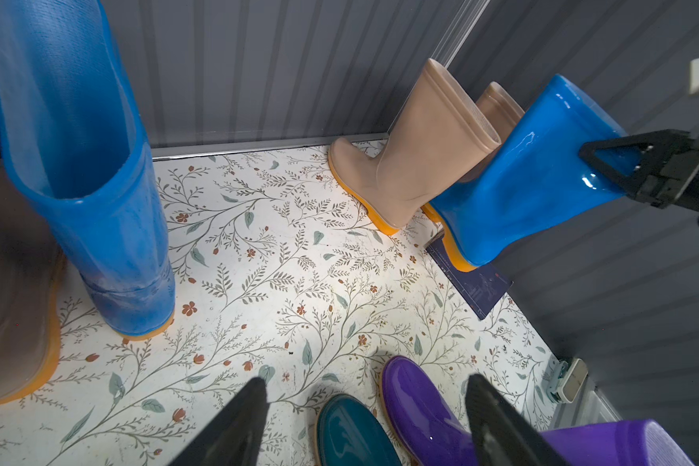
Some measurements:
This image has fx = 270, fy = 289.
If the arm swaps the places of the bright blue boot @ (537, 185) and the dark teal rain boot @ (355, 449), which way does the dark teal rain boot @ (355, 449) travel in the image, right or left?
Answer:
right
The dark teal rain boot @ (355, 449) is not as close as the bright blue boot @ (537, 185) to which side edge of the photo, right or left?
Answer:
right
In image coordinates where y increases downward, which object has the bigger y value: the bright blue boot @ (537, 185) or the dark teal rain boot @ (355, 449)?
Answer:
the dark teal rain boot
